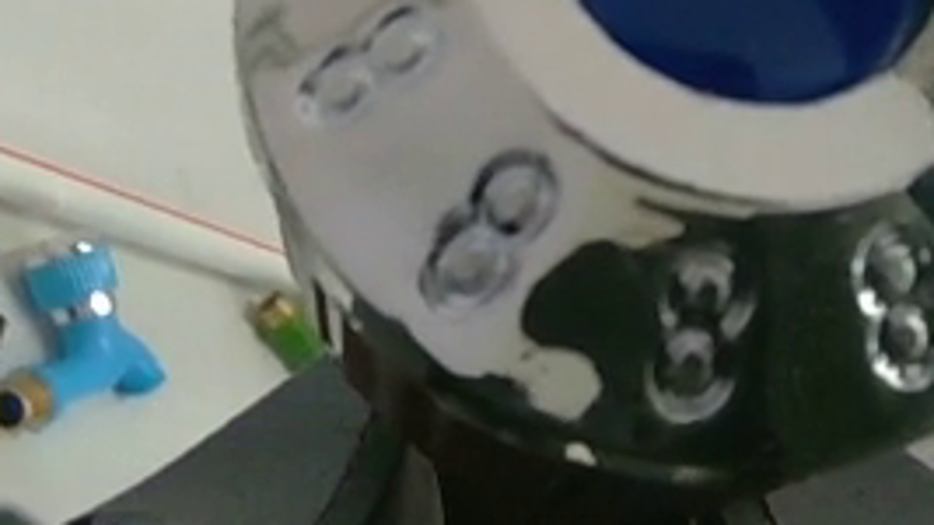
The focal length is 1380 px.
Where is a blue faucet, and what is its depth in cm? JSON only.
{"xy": [68, 278], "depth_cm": 62.4}
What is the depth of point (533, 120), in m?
0.073
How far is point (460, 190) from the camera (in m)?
0.073
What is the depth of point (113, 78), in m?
0.774
